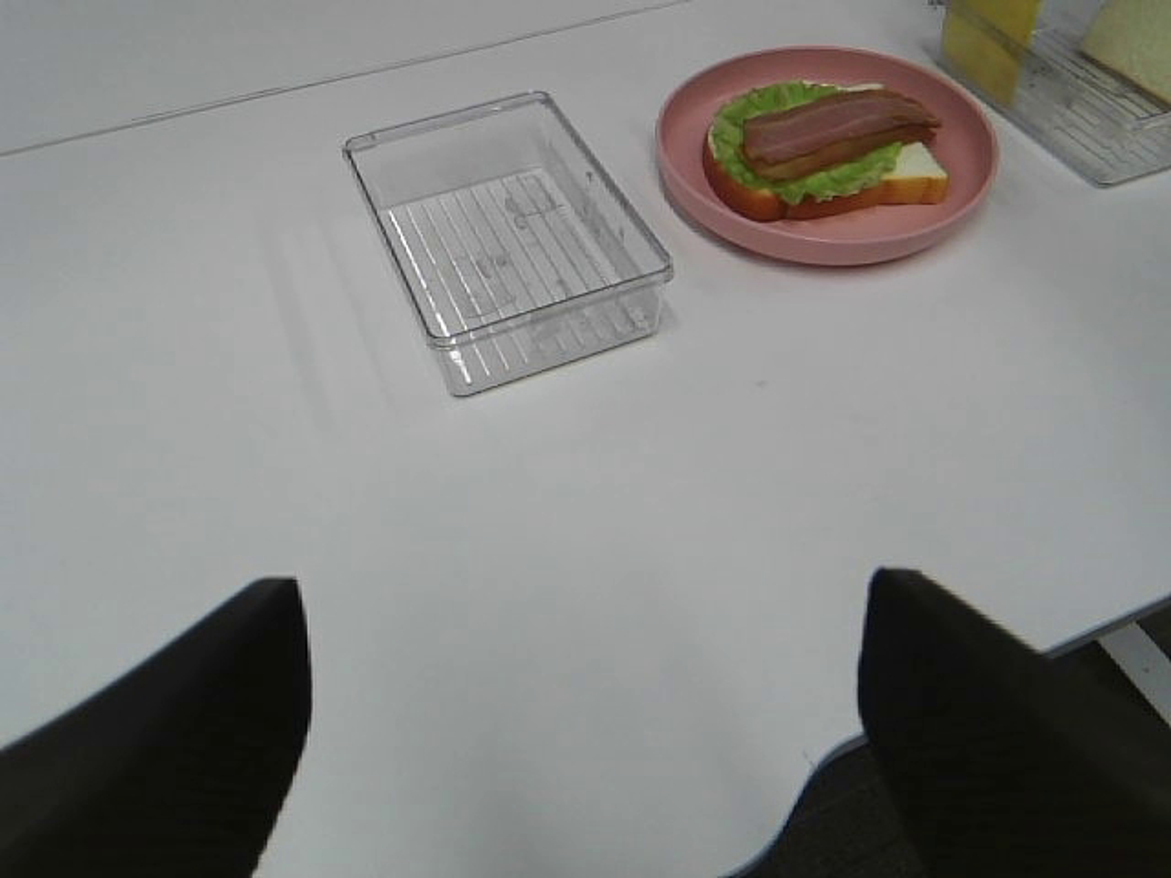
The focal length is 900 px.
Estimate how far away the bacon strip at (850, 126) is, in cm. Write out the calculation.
Physical size ≈ 12.2 cm
Edge pixels: (745, 156), (923, 106)
Apparent size = √((923 − 745)² + (156 − 106)²) = 185 px
Depth = focal length × physical size / apparent size = 900 × 12.2 / 185 = 59.4 cm
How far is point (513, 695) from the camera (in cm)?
36.7
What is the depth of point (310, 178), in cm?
60.3
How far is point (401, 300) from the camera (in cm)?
52.4
